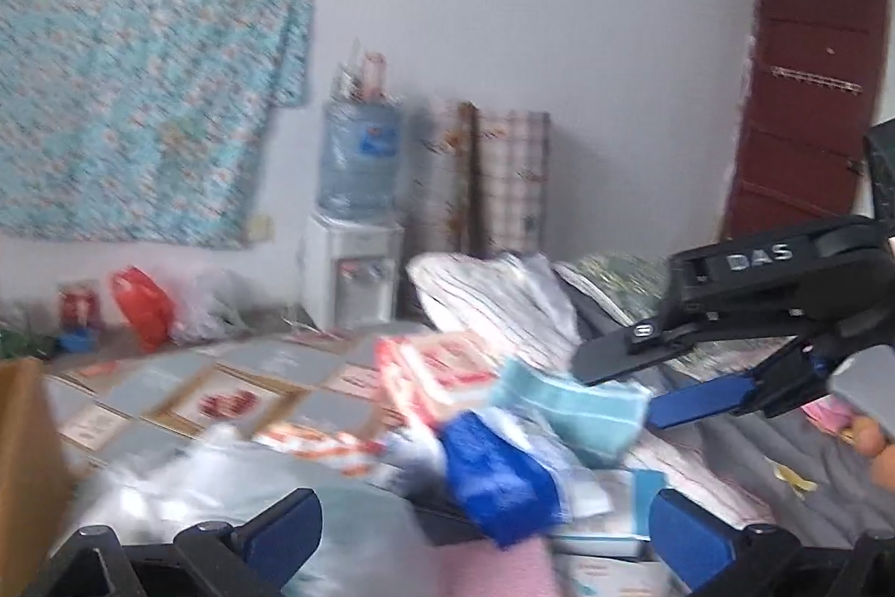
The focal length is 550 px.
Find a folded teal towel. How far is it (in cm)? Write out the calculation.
Position in the image: (586, 412)
Edge pixels: (490, 400), (641, 432)
Span in the image = √((641 - 490)² + (432 - 400)²) = 154 px
True span ≈ 12.5 cm
Depth = focal length × true span / span in the image = 550 × 12.5 / 154 = 44.6 cm
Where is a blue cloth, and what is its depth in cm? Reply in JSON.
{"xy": [495, 485], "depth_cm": 33.6}
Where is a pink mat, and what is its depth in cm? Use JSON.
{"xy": [495, 591], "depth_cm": 29.8}
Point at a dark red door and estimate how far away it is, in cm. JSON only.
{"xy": [807, 103], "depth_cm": 212.8}
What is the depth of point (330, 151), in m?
1.496
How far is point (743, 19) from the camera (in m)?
2.208
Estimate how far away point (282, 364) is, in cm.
56.8
